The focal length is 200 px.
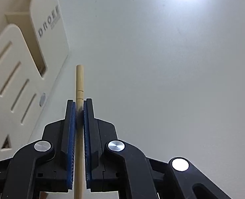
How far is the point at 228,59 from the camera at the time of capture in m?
0.276

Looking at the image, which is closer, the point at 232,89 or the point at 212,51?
the point at 232,89

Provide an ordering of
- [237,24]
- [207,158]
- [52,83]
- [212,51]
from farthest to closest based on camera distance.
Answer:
[237,24] > [212,51] > [52,83] > [207,158]

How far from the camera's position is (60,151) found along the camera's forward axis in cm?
8.1

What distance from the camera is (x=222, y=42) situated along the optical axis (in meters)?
0.296

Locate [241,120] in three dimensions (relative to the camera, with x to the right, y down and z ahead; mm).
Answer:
(147, 32, 221)

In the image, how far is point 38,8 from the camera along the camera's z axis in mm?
172

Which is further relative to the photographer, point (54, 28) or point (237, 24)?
point (237, 24)

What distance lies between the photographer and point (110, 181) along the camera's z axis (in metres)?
0.074

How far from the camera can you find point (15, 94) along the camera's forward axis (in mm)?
162

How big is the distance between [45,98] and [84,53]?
97 millimetres

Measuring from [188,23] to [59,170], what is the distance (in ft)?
1.071

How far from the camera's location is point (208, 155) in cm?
20.1

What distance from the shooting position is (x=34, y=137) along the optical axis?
20.9cm

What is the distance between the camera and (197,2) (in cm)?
36.4

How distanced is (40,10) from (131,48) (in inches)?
5.79

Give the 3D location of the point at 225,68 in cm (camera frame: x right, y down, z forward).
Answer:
(15.0, -3.7, 26.6)

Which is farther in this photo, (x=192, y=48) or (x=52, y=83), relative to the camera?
(x=192, y=48)

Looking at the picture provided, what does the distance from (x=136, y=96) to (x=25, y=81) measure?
0.419ft

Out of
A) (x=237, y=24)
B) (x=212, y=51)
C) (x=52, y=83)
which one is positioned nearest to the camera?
(x=52, y=83)

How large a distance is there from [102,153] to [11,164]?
3.7 centimetres

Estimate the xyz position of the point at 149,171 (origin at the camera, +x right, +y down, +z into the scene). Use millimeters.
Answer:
(11, 27, 72)

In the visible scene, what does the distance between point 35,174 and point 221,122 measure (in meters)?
0.214
